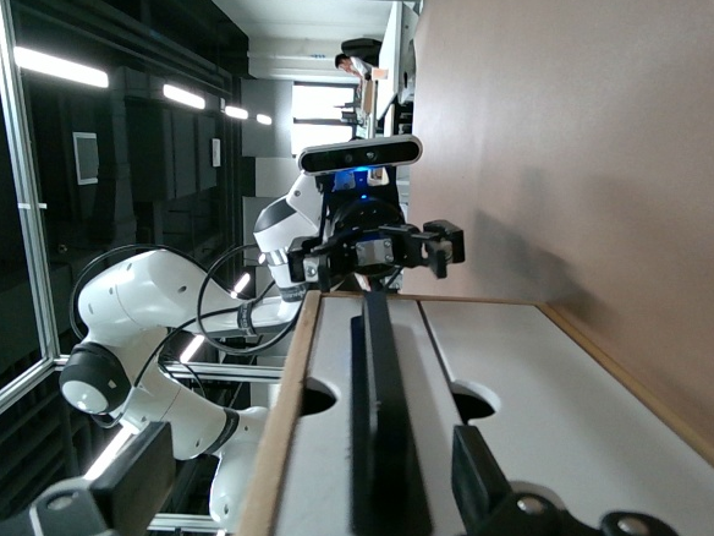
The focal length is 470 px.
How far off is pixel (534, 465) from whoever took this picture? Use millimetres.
Roughly 198 millimetres.
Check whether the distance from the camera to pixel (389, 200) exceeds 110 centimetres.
No.
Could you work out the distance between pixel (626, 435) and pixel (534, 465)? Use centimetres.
Straight line: 5.7 centimetres.
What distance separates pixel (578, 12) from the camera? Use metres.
0.361 metres from the camera.
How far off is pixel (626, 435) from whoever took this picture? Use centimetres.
It's 22.2 centimetres away.
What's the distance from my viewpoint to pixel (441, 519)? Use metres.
I'd estimate 0.166 metres.
